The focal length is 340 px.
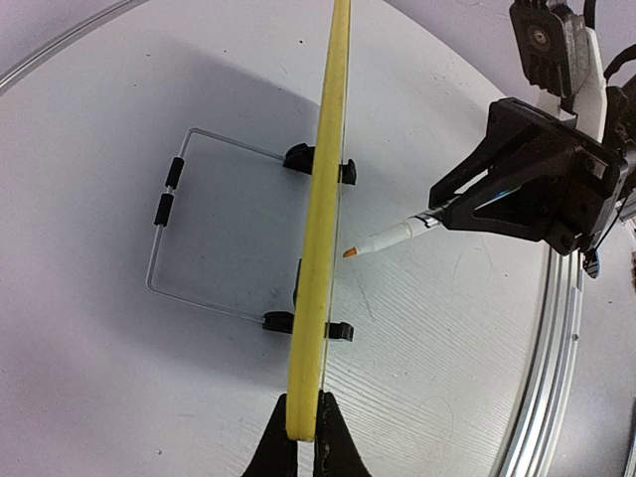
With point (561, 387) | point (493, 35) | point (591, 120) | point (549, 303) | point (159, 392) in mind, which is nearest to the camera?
point (591, 120)

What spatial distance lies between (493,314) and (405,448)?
19.0 centimetres

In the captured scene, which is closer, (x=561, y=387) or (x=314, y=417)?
(x=314, y=417)

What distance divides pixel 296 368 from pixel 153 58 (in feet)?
1.28

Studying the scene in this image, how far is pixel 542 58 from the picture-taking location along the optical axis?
0.13m

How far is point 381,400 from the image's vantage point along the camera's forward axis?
27.2 cm

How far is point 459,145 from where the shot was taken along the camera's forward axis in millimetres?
448

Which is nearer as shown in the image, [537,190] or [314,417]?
[314,417]

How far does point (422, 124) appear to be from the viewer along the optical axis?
43.4cm

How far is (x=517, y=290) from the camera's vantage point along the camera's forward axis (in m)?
0.38

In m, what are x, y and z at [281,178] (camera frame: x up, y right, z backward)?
(0.052, -0.026, -0.320)

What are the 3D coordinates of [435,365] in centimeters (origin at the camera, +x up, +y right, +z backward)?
(-13.2, 12.6, -30.3)

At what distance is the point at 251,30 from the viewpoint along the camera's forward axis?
395mm

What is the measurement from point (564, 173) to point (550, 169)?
14 mm

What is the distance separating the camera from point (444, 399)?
0.958ft

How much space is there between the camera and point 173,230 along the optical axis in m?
0.27

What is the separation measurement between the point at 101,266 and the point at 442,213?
0.807ft
